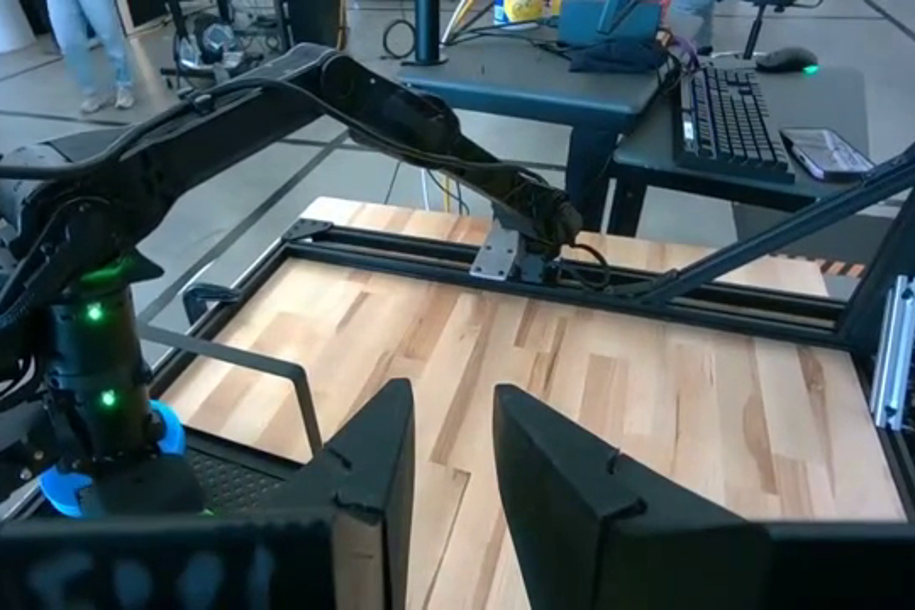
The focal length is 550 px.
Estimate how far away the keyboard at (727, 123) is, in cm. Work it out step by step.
Real span ≈ 16.7 cm
Endpoints: (676, 119), (775, 127)
Span in the image = sqrt((775 - 676)^2 + (127 - 119)^2) = 99 px
Depth = focal length * real span / span in the image = 550 * 16.7 / 99 = 92.8 cm
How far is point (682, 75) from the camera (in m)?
1.140
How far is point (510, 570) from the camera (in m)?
0.446
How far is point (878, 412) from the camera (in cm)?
53.9
